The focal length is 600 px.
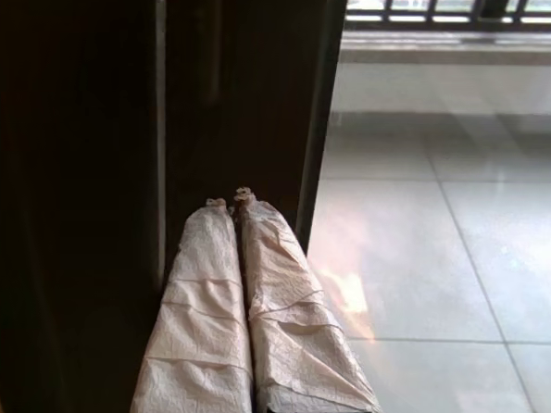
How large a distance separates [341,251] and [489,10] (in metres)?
0.899

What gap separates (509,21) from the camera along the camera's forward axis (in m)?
1.992

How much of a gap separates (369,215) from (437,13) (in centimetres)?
67.7

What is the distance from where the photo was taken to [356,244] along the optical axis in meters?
1.690

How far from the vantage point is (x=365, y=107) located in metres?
2.009

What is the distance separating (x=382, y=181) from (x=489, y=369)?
2.252 feet

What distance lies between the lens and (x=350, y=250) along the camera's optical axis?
5.471ft

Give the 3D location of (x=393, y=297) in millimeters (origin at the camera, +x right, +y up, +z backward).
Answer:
(284, -228, -1543)

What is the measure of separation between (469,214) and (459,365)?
0.568 meters

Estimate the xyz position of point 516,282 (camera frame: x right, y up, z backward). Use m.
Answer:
(0.600, -0.198, -1.624)

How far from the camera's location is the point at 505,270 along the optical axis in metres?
1.652

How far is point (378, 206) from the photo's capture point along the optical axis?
5.985ft

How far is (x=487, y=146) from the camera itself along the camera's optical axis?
6.636 ft

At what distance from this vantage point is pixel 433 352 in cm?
141.5

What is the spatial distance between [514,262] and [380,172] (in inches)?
18.24

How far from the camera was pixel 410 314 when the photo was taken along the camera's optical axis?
150.3 cm

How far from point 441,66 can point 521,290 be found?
2.352 feet

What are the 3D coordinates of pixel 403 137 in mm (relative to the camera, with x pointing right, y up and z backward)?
(395, 217, -2034)
